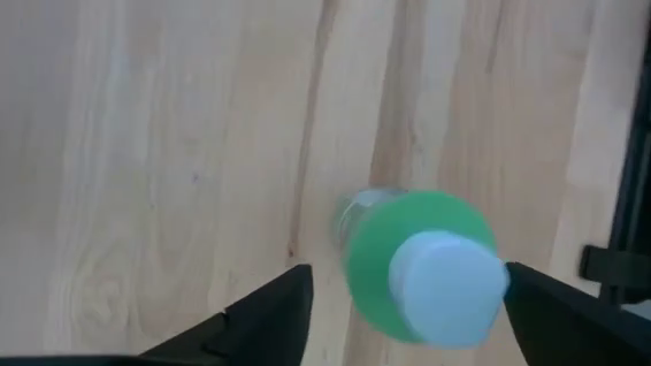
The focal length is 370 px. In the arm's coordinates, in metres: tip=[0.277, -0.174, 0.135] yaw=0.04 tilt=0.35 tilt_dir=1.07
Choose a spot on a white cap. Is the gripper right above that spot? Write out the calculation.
White cap: pixel (446, 288)
Where the gripper would land: (405, 275)
Error right in the image ≈ 0.004 m
Error up in the image ≈ 0.002 m
Image right, in the arm's axes = (cos(yaw), sin(yaw)) = (cos(0.04), sin(0.04)) = (0.999, 0.040)
Image up, in the arm's axes = (-sin(yaw), cos(yaw)) = (-0.040, 0.999)
Move = error right × image right + error up × image up = 0.004 × (0.999, 0.040) + 0.002 × (-0.040, 0.999) = (0.004, 0.002) m
New position = tip + move = (0.277, -0.174) + (0.004, 0.002) = (0.281, -0.172) m
Distance to move = √(0.004² + 0.002²) = 0.004 m
Lined up (within 0.02 m)? 0.004 < 0.02, so yes
